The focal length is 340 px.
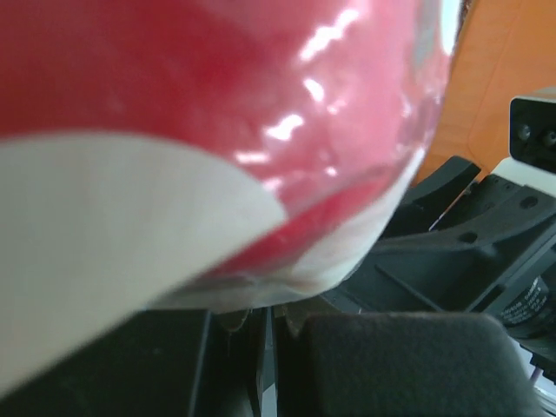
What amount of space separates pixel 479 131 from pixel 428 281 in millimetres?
239

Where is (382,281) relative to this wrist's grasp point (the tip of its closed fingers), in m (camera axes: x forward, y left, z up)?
(0.032, -0.061, -0.020)

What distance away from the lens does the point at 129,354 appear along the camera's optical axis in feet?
0.102

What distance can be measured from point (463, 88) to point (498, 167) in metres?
0.178

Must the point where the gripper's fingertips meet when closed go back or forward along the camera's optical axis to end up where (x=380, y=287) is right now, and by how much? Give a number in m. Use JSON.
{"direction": "forward", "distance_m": 0.033}

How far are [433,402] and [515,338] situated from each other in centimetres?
24.8

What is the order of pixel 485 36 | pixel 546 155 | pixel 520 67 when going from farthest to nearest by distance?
pixel 485 36
pixel 520 67
pixel 546 155

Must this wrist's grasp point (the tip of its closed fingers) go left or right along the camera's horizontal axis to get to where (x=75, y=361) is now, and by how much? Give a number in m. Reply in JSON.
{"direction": "left", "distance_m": 0.017}

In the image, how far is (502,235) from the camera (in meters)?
0.163

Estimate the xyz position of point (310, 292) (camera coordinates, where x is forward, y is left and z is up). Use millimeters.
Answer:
(90, -10, -21)

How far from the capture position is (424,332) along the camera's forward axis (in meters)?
0.033

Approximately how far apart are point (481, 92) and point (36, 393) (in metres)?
0.417

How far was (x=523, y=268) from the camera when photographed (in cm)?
16.8

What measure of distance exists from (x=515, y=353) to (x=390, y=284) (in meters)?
0.158

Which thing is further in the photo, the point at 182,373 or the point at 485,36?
the point at 485,36

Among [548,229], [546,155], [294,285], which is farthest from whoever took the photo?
[546,155]

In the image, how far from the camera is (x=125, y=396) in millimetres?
29

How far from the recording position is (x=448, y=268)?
179mm

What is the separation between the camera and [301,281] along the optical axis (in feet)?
0.289

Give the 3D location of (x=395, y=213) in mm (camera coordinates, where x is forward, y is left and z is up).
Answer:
(210, -77, -1)

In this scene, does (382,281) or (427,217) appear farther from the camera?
(427,217)

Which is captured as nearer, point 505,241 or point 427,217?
point 505,241

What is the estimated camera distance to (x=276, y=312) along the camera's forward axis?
0.266ft

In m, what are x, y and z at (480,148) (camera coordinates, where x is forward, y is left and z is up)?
(0.343, -0.213, 0.064)

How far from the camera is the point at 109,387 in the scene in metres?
0.029

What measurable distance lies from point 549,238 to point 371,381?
181 millimetres

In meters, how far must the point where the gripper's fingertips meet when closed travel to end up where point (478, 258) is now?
0.112
